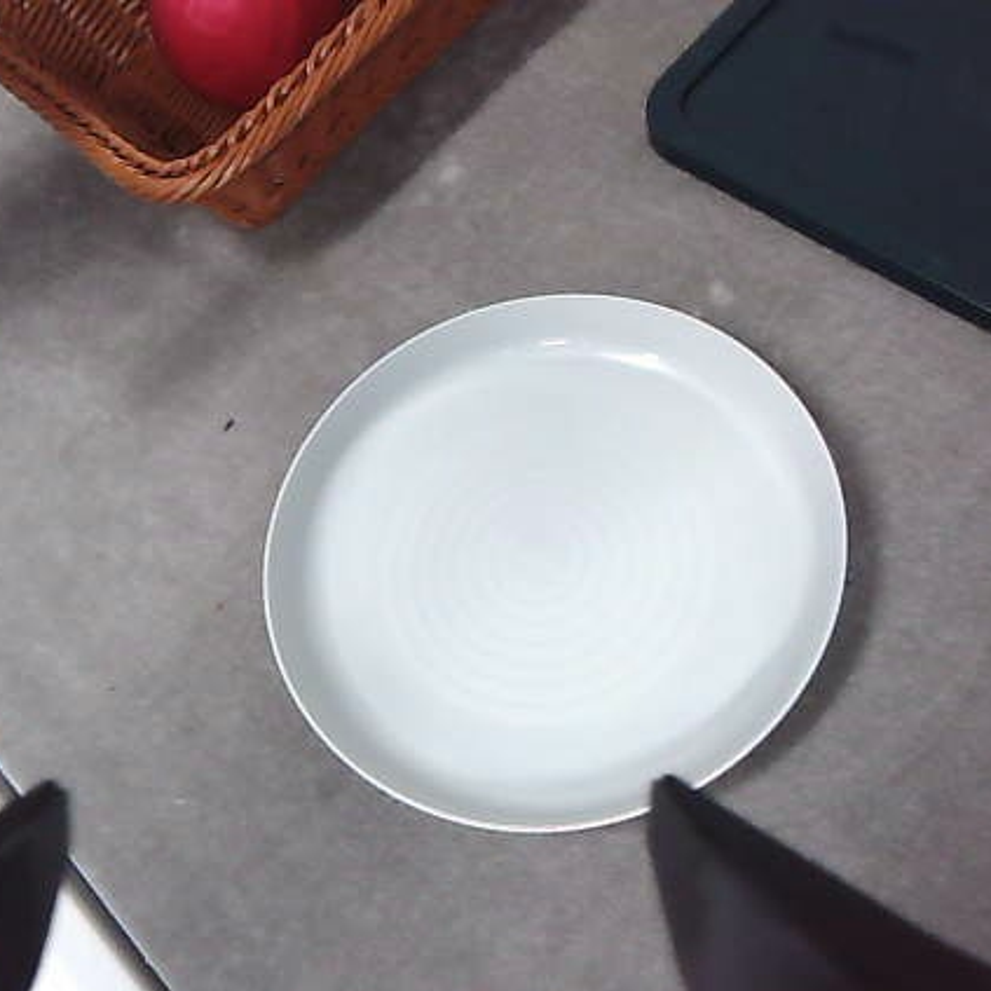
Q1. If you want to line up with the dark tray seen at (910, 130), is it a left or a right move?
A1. Right

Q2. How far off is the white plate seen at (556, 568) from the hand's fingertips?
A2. Approx. 9.3 in

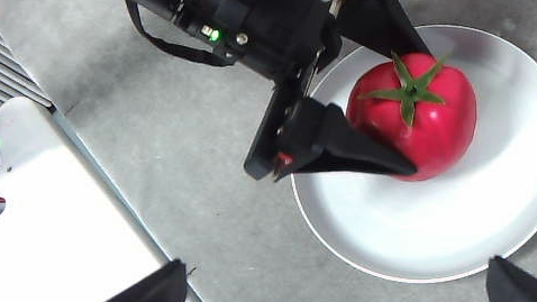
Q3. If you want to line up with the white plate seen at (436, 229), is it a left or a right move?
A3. Right

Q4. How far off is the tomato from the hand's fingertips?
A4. Approx. 6.9 in

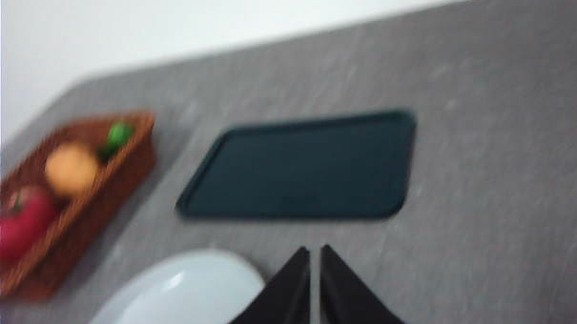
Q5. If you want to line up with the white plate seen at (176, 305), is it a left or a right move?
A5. Left

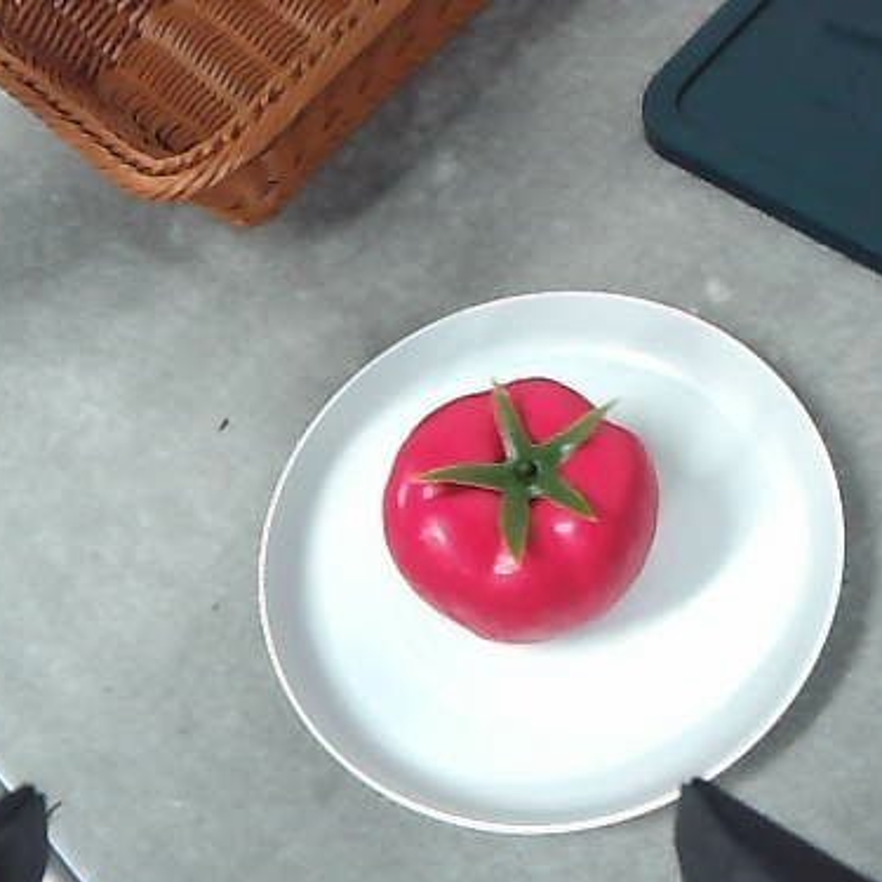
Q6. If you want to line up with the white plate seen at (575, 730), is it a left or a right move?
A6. Right

